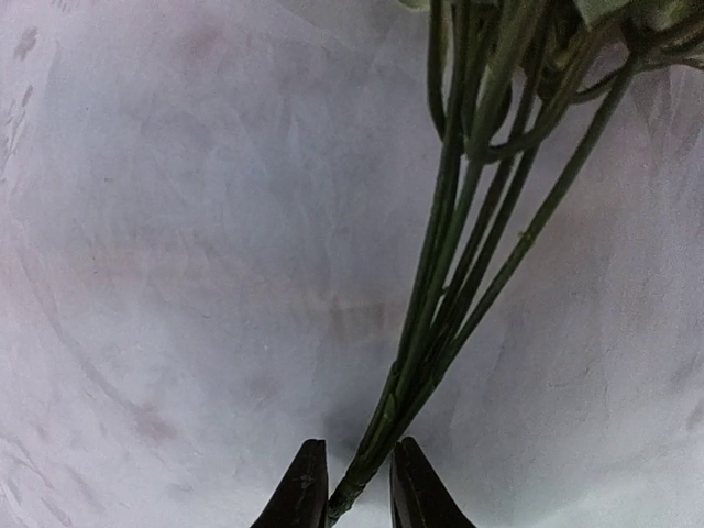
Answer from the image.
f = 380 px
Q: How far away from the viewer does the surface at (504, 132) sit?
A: ~80 mm.
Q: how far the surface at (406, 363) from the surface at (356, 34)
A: ~83 mm.
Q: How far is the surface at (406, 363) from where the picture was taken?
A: ~88 mm.
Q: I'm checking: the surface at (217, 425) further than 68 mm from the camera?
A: Yes.
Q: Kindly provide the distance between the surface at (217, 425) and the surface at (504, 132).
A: ~113 mm.
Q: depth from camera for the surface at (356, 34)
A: ~84 mm.
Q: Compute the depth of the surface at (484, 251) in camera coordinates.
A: ~82 mm.
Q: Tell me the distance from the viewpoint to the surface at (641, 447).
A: ~84 mm.
